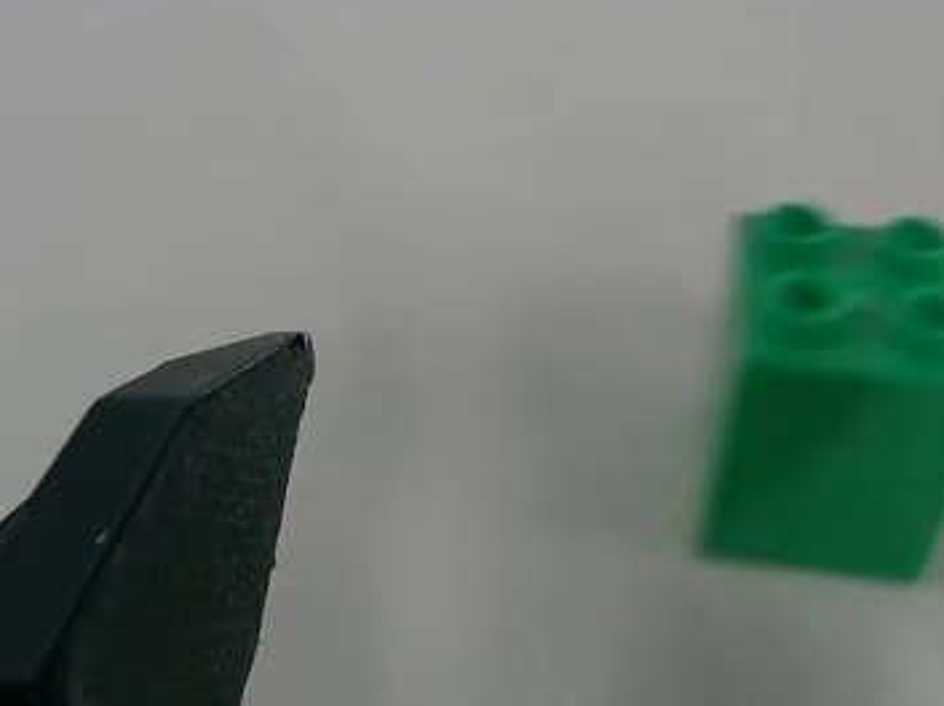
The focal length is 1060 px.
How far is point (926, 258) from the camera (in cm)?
13.7
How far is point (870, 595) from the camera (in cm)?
14.0
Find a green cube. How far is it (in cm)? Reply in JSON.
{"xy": [843, 383], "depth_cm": 12.7}
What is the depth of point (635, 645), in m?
0.132
